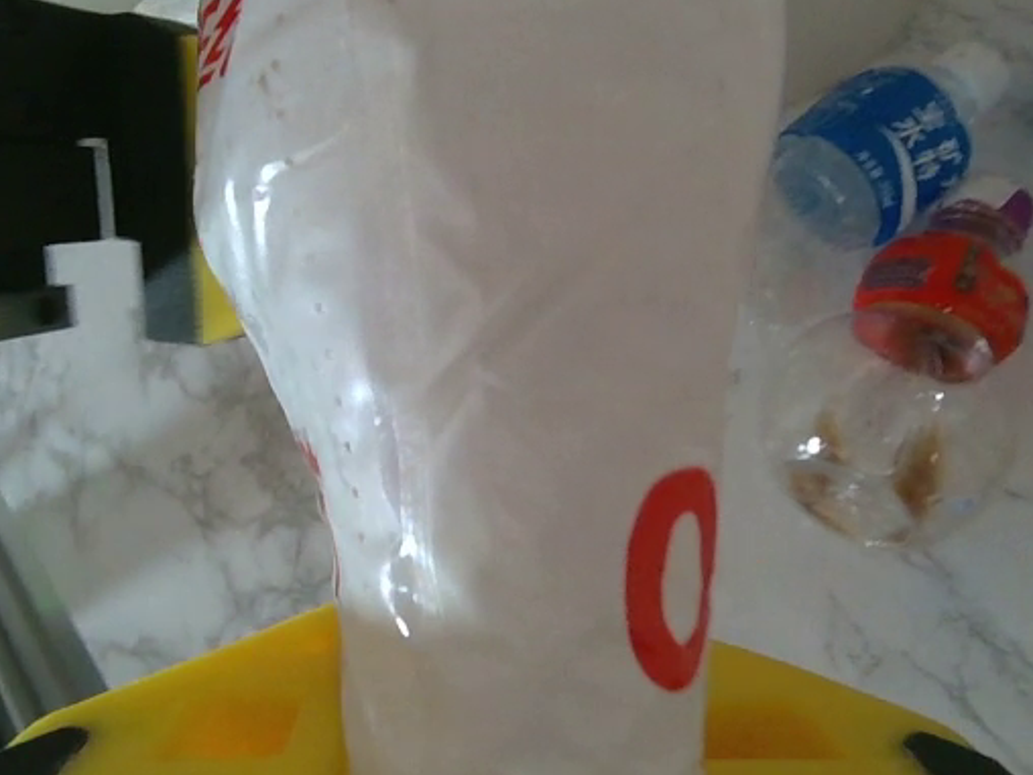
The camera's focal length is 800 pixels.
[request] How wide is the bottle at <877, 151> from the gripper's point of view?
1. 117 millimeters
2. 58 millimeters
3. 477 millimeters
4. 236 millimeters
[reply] 2.
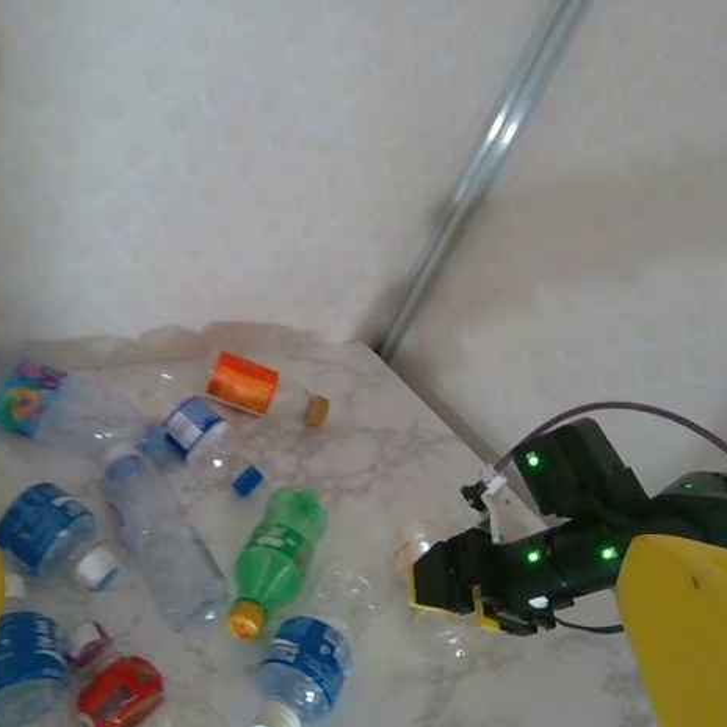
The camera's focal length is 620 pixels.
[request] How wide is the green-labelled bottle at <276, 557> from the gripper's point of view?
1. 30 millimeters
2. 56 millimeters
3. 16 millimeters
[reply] 2.
